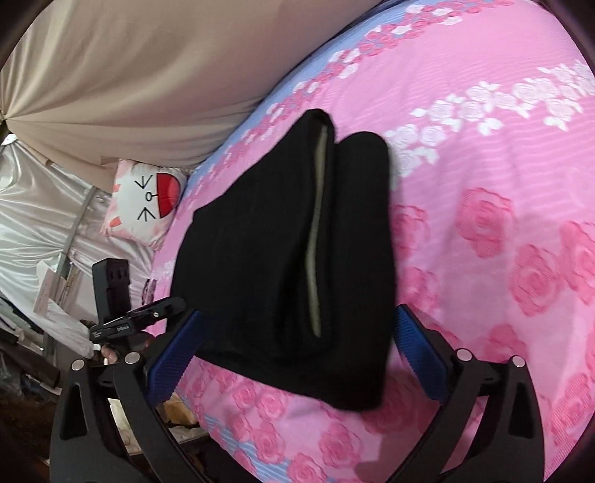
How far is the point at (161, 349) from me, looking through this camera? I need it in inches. 2.7 in
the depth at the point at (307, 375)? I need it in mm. 121 mm
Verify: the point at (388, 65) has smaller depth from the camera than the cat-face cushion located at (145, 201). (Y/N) Y
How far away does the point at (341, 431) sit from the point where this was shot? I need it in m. 0.094 m
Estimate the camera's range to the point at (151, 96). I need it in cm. 38.6 cm
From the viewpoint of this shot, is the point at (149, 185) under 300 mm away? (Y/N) N
